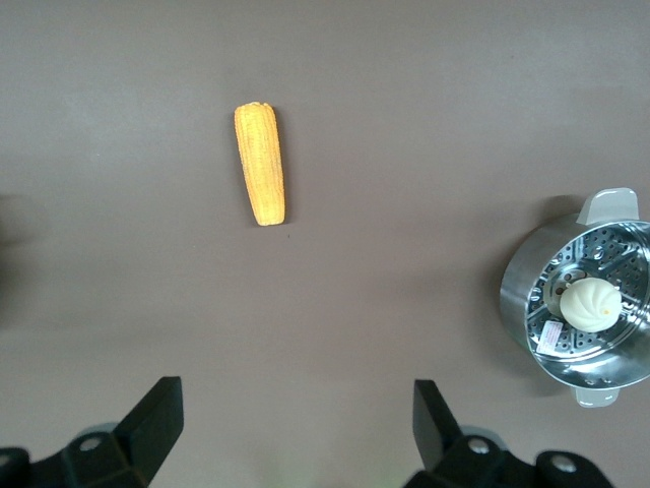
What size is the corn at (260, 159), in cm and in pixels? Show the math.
True size ≈ 15.3 cm
Opposite edges: (251, 103), (272, 224)
Size in the image = √((272 − 251)² + (224 − 103)²) = 123 px
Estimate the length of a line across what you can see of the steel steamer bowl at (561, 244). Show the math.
True size ≈ 26.0 cm
Opposite edges: (575, 215), (575, 395)
Size in the image = 395 − 215 = 180 px
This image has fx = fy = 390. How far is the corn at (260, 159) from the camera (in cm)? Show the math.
Distance = focal length × true size / size in the image = 390 × 15.3 / 123 = 48.5 cm
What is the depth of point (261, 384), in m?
0.614
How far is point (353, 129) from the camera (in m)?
0.528
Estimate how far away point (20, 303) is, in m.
0.568
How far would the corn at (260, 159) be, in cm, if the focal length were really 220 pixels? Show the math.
Distance = focal length × true size / size in the image = 220 × 15.3 / 123 = 27.4 cm
